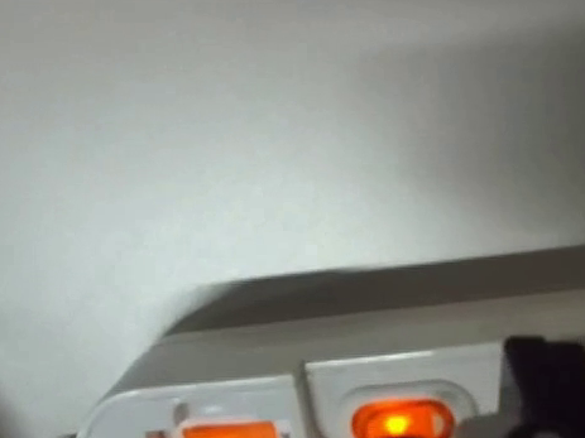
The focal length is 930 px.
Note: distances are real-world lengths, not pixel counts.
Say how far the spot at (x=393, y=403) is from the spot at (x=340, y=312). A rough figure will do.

About 4 centimetres, straight-line.

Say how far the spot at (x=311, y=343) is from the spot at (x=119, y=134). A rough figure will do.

About 7 centimetres, straight-line.

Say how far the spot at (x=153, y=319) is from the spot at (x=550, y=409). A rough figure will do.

About 13 centimetres, straight-line.

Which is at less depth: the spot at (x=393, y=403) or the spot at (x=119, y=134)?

The spot at (x=393, y=403) is the nearer one.

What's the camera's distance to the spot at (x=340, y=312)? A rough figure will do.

Maybe 23 centimetres.

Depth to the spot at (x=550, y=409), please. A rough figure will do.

About 13 centimetres.

